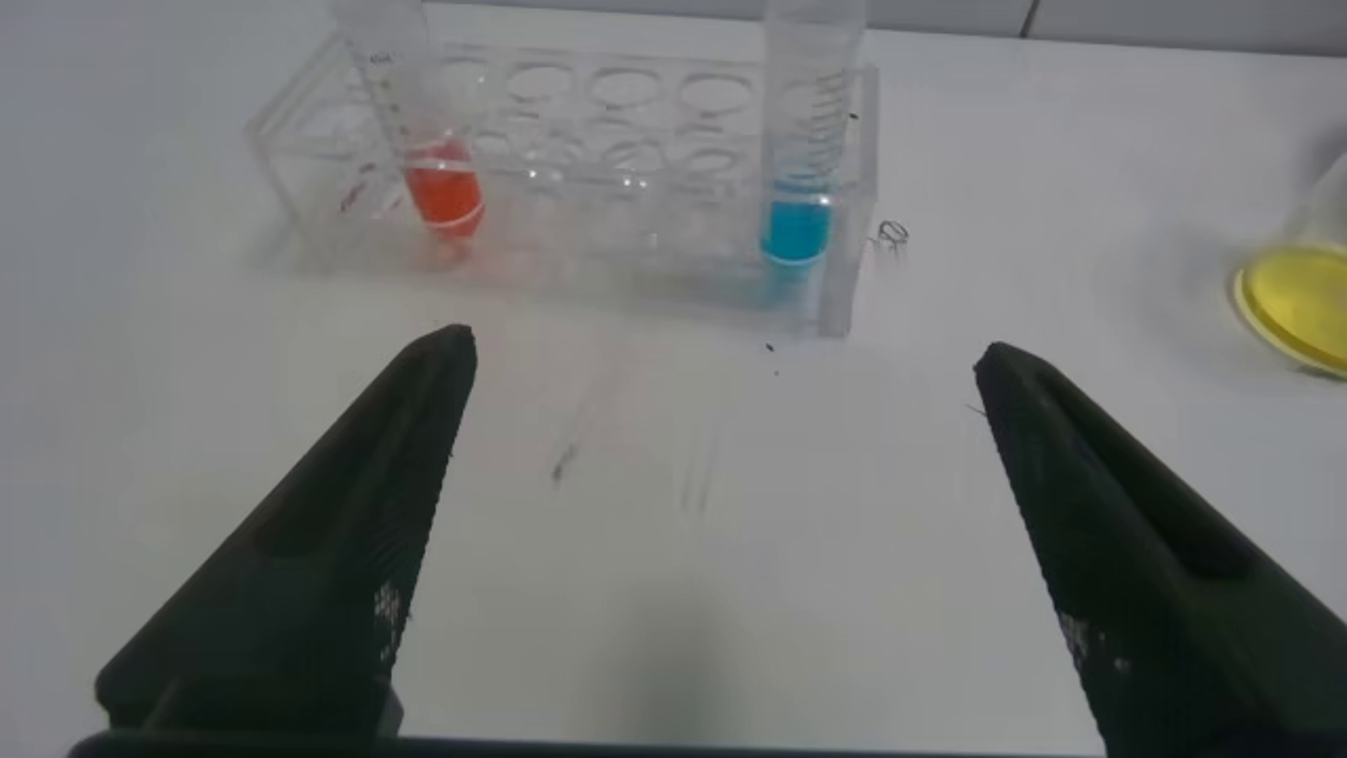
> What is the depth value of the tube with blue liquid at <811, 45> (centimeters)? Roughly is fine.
20 cm
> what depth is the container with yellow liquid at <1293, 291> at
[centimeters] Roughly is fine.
28 cm
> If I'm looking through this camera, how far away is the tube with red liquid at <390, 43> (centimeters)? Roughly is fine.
23 cm
